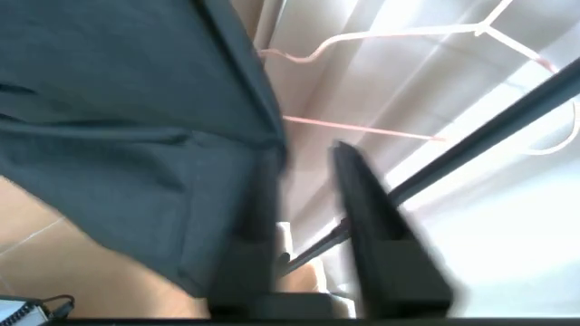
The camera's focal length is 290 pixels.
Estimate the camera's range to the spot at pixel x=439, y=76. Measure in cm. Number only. 47.0
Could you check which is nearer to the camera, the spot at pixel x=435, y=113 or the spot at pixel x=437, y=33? spot at pixel x=437, y=33
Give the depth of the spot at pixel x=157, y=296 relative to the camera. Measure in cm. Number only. 111.8
